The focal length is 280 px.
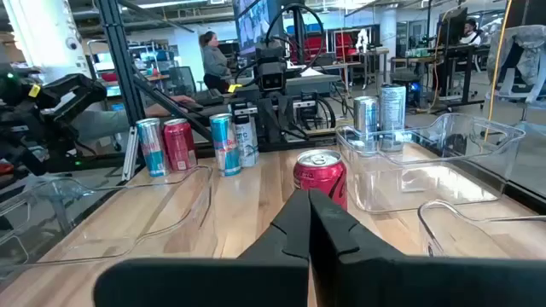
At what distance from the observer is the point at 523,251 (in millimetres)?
314

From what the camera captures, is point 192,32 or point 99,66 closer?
point 99,66

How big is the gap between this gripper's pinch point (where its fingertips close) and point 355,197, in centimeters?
38.8

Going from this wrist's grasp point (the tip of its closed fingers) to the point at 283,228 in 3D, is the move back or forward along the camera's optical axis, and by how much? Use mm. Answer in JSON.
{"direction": "back", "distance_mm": 37}

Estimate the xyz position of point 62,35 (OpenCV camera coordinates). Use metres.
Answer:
(-2.459, -1.357, 3.134)

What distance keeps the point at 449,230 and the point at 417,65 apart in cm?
490.8

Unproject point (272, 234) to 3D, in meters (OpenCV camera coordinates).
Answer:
(-0.001, 0.020, 0.069)

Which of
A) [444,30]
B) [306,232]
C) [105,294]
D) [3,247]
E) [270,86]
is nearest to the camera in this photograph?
[105,294]

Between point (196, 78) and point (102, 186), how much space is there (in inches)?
165.75

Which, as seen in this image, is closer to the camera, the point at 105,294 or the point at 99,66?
the point at 105,294

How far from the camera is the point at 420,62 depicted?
4.424 metres

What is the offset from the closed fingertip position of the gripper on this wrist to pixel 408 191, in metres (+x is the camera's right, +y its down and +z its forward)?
(0.208, 0.044, 0.354)

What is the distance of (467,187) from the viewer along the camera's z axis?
1.496 ft

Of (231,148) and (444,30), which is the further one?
(444,30)

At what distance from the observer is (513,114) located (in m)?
3.302

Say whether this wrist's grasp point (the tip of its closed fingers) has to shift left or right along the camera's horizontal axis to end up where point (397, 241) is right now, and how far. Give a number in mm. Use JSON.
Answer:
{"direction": "right", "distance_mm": 142}

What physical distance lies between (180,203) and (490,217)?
0.494 m

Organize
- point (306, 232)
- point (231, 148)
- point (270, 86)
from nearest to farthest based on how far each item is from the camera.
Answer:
1. point (306, 232)
2. point (270, 86)
3. point (231, 148)

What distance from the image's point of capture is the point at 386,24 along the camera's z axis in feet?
14.727

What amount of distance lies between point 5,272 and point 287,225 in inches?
18.90

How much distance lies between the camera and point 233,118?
64.1 cm

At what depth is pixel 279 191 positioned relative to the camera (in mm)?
523

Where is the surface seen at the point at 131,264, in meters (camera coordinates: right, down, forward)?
(-0.019, 0.014, 0.035)

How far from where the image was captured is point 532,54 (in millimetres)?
2572

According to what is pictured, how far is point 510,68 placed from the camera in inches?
109.65

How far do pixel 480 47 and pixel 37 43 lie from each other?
568.8 cm

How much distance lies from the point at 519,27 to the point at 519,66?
0.360 m
